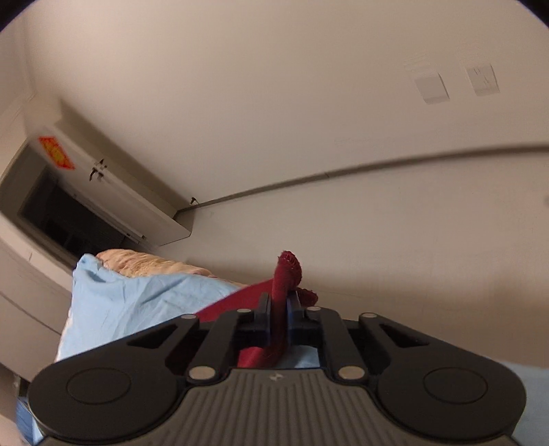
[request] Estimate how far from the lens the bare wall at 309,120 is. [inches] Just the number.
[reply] 40.2
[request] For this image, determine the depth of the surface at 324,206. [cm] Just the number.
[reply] 119.9
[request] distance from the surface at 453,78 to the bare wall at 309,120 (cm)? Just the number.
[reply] 63.7
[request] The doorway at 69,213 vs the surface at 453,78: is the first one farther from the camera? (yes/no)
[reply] yes
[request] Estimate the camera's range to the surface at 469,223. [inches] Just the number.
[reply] 27.0
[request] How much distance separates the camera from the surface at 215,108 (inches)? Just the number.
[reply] 44.3
